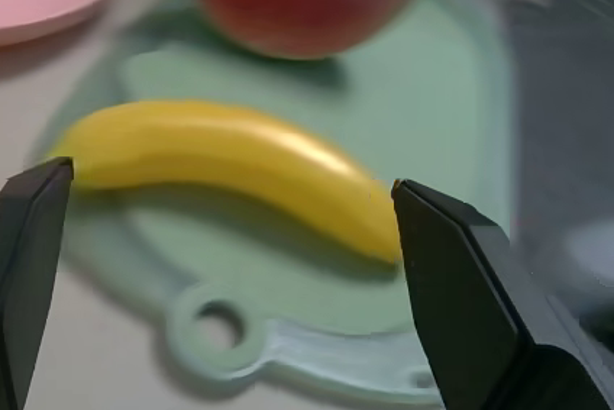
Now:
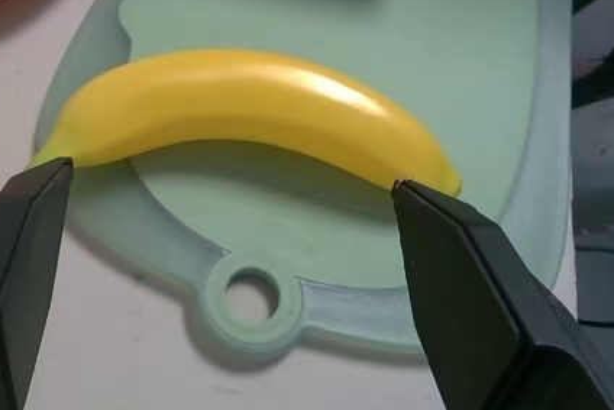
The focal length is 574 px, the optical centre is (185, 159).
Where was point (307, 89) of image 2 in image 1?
[287, 145]
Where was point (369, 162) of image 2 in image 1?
[337, 217]
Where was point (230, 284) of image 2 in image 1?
[200, 315]
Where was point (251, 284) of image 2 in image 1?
[218, 317]
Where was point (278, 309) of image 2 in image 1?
[244, 341]
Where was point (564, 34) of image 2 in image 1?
[504, 144]
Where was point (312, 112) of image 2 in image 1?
[290, 165]
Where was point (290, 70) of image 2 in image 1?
[273, 128]
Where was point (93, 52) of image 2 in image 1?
[92, 100]
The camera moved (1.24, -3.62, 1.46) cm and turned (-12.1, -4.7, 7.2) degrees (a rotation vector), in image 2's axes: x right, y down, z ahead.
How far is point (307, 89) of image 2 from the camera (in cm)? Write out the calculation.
Match in image 1: (287, 145)
Lens distortion: small
Without the rotation = (287, 145) rotated by (12.1, 4.7, -7.2) degrees = (330, 3)
Disparity in y = 3 − 89 = -86 px
Pixels from centre = 3 − 159 = -156 px
Depth = (focal length × move down − pixels from centre × move ahead) / disparity = (574 × (-3.62) − (-156) × 1.46) / (-86) = (-2077.88 − (-227.76)) / (-86) = -1850.12 / (-86) = 21.5 cm
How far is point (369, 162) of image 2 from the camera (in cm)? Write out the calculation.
Match in image 1: (337, 217)
Lens distortion: small
Without the rotation = (337, 217) rotated by (12.1, 4.7, -7.2) degrees = (388, 72)
Disparity in y = 72 − 162 = -90 px
Pixels from centre = 72 − 159 = -87 px
Depth = (focal length × move down − pixels from centre × move ahead) / disparity = (574 × (-3.62) − (-87) × 1.46) / (-90) = (-2077.88 − (-127.02)) / (-90) = -1950.86 / (-90) = 21.7 cm
